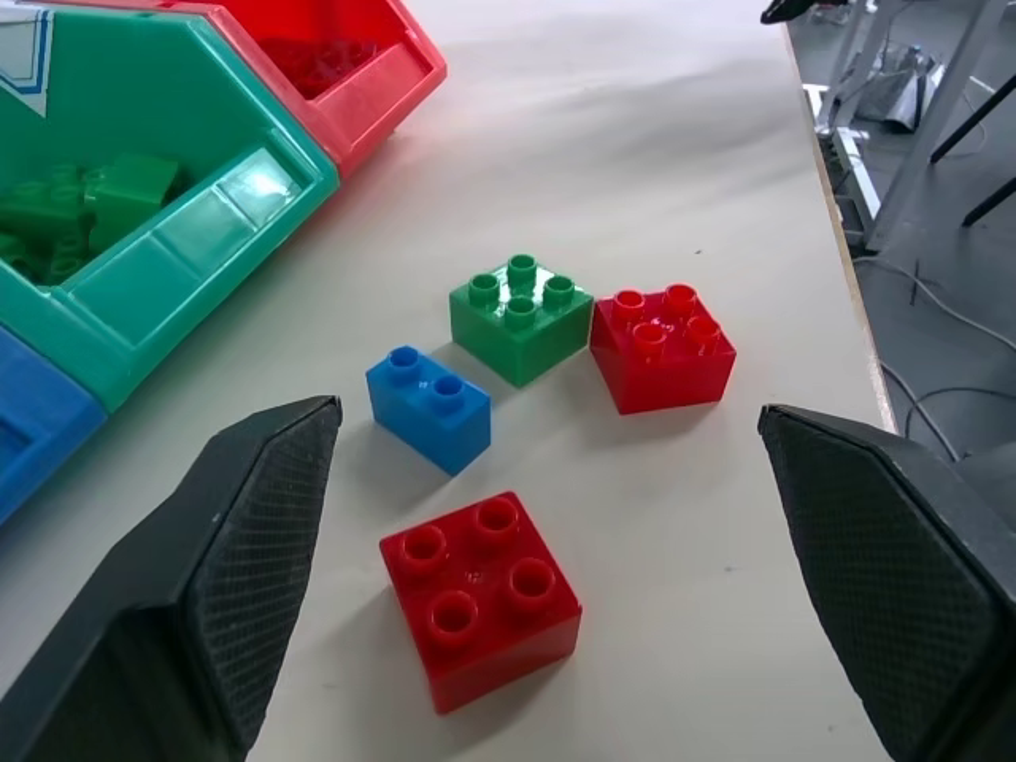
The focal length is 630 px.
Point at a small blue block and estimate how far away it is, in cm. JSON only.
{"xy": [429, 410], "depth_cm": 16.4}
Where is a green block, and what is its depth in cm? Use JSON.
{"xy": [521, 319], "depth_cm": 18.6}
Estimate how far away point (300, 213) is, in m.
0.21
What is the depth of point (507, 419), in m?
0.19
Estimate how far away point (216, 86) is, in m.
0.22
